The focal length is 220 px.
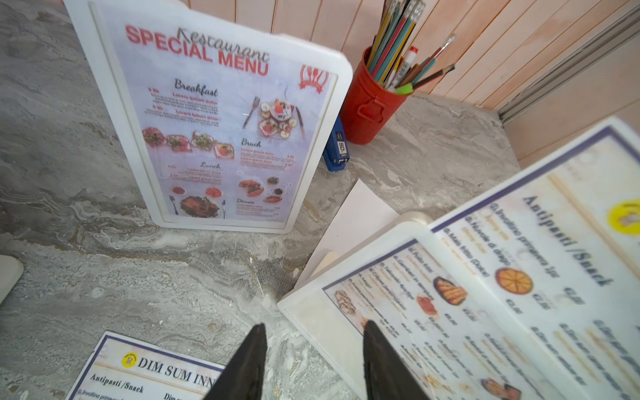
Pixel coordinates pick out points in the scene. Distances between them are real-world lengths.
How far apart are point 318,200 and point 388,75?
21.0cm

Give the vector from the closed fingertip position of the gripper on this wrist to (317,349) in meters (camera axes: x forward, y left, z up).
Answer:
(0.177, -0.004, -0.114)

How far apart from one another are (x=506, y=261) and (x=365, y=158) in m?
0.311

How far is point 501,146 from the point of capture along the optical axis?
1.881 feet

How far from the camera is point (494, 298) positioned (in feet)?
0.419

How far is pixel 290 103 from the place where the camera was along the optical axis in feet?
0.562

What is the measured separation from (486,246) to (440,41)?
0.511 m

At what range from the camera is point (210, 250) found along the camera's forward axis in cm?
27.9

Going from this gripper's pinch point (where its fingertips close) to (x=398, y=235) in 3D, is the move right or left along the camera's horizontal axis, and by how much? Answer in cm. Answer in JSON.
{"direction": "right", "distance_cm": 5.3}

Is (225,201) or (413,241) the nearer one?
(413,241)

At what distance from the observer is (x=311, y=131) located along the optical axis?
0.632 ft

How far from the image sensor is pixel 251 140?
0.630ft

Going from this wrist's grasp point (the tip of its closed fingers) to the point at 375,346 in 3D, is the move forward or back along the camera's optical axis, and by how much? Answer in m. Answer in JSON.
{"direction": "back", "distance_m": 0.017}

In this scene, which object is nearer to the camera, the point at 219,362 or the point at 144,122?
the point at 144,122

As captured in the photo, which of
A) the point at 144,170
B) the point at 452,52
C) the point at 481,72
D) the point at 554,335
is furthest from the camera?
the point at 481,72

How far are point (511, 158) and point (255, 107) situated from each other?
0.681 meters

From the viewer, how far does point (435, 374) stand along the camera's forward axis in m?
0.179

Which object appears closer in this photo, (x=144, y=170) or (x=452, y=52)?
(x=144, y=170)

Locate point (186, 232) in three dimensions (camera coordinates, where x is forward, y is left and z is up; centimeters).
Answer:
(27.7, 15.8, -3.2)

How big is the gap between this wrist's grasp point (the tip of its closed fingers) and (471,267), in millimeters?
97

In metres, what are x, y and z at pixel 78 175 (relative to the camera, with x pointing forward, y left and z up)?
(0.262, 0.276, 0.033)

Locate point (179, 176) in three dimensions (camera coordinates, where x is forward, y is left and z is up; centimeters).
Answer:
(21.3, 12.8, 2.5)

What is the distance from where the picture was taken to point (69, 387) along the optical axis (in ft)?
0.669

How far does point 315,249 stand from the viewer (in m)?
0.321

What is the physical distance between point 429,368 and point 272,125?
22.3 cm

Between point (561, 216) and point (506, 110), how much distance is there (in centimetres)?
73.9

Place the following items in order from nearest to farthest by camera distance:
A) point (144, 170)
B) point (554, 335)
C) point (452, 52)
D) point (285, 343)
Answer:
1. point (554, 335)
2. point (144, 170)
3. point (285, 343)
4. point (452, 52)
